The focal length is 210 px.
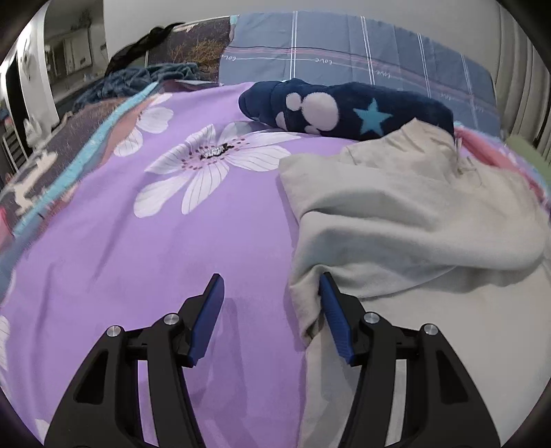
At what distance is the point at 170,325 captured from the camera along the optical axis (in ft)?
0.228

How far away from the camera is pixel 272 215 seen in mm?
167

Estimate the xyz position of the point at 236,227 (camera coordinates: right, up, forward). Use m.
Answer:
(-0.028, -0.003, 0.162)

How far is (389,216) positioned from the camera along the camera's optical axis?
133mm

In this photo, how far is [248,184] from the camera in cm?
19.9

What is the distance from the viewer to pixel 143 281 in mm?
142

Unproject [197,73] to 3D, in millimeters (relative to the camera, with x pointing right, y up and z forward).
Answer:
(-326, 646, 700)

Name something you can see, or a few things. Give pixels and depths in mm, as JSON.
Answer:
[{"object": "beige garment", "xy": [406, 206], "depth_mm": 130}, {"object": "purple floral bedsheet", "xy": [165, 248], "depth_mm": 161}]

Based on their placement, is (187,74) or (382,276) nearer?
(382,276)

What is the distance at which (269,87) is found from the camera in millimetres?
303

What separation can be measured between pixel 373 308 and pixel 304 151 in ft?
0.624

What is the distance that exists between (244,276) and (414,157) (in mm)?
212

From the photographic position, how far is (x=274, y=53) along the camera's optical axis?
0.608 meters

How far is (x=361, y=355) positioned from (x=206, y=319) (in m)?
0.066

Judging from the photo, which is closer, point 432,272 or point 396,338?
point 396,338

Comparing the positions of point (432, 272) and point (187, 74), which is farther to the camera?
point (187, 74)

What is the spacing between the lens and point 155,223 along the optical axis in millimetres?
189

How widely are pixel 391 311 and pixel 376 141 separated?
0.667 ft
